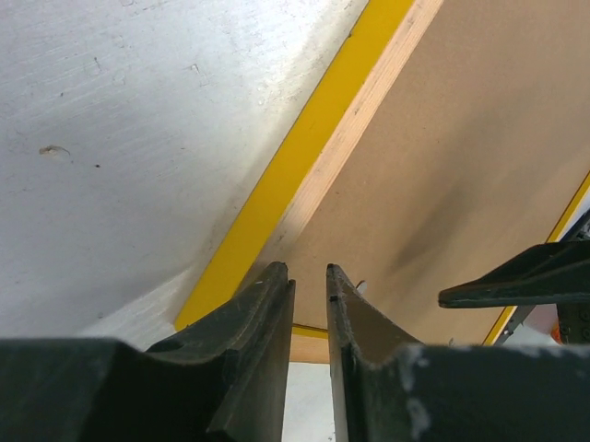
- The surface at [514, 168] closer than 7 in to the lens? (yes/no)
- No
- Estimate the camera's range to the surface at [258, 101]. (Unit: inches) Roughly is fine.
- 6 in
- Check whether the distance from the camera to the surface at [537, 370] exceeds 3 in. (yes/no)
- No
- whether the surface at [149, 40] is farther from the viewer than the surface at [525, 50]
(yes/no)
- No
- What's the camera's distance to the surface at [152, 43] (inches)? Roughly is fine.
- 4 in
